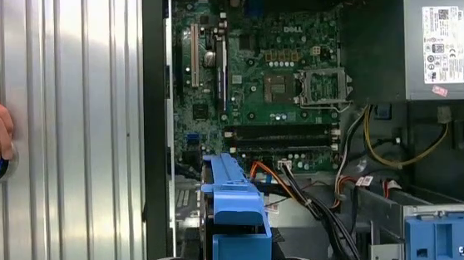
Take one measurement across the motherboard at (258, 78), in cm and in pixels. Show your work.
Actual size ≈ 20.5 cm
Edges: (256, 160), (261, 14)
Size in pixels = √((261 - 256)² + (160 - 14)²) = 146 px
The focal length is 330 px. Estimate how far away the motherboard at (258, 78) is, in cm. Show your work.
Distance = focal length × actual size / size in pixels = 330 × 20.5 / 146 = 46.3 cm
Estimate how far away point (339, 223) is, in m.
0.395
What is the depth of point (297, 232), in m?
0.483
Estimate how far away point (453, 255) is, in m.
0.315
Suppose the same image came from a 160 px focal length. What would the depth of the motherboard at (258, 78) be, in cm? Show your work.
Distance = focal length × actual size / size in pixels = 160 × 20.5 / 146 = 22.5 cm
